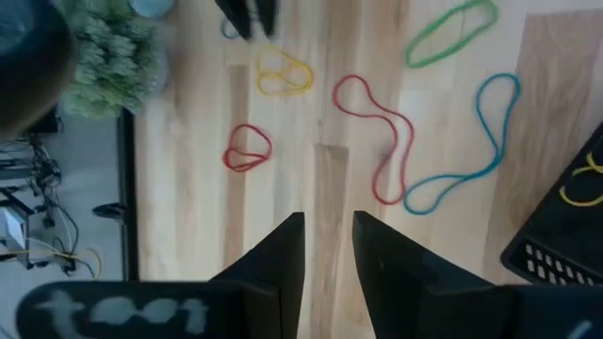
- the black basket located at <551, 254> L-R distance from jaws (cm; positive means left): -18.1
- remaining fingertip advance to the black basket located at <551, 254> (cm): 10.1
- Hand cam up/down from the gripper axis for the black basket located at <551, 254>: down
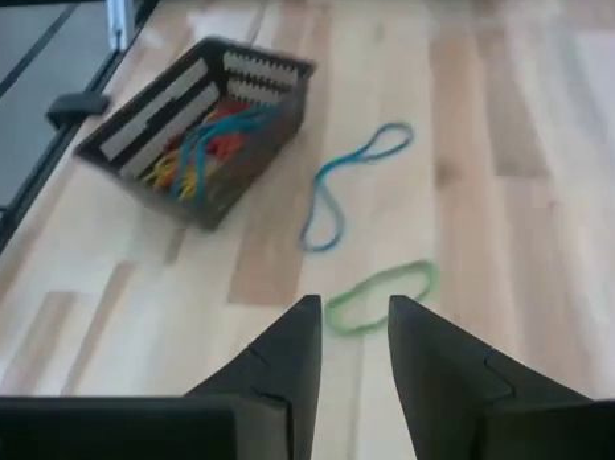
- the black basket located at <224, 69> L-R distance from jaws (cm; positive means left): 9.1
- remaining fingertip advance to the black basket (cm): 29.8
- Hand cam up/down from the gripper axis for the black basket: up
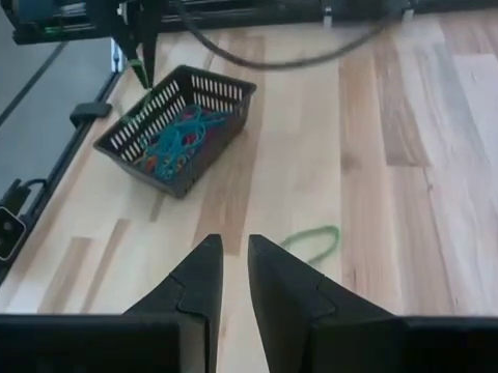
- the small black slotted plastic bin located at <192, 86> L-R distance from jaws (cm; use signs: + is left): 2.6
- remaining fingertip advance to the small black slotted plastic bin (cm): 33.8
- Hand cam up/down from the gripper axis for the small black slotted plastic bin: up
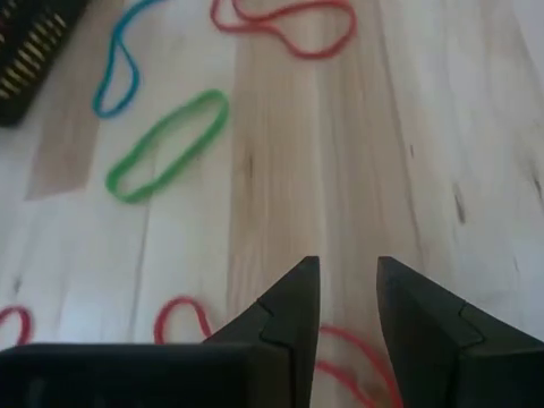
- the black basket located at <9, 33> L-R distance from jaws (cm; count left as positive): 19.0
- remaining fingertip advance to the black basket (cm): 13.9
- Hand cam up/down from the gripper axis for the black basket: up
